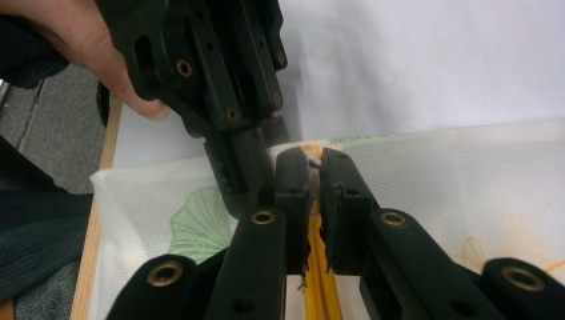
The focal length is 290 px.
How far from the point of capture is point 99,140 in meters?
0.917

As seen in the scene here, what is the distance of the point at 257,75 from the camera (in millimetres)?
118

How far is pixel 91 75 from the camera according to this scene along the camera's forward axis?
3.415 feet

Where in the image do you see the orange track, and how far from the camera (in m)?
(313,280), 0.110 m

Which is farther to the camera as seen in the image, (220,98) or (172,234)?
(172,234)

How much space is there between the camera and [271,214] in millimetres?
70

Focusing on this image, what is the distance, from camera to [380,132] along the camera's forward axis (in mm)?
153

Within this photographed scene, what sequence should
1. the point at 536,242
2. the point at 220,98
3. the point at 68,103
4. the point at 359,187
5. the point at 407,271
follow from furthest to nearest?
the point at 68,103 > the point at 536,242 > the point at 220,98 > the point at 359,187 > the point at 407,271

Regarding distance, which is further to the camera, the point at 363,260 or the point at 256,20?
the point at 256,20

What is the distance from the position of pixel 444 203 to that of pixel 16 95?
136.5 centimetres

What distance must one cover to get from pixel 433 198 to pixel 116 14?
14.7 cm

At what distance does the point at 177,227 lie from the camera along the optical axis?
0.439ft

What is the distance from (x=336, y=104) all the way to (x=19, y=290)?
0.231 meters

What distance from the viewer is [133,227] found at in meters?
0.135

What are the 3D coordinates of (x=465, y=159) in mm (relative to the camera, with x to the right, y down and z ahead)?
(92, -1, 144)

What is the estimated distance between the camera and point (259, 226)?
2.59 inches

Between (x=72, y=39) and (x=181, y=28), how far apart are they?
5.2 centimetres

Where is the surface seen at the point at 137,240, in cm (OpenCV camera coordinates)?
(-6.6, 3.7, 13.2)
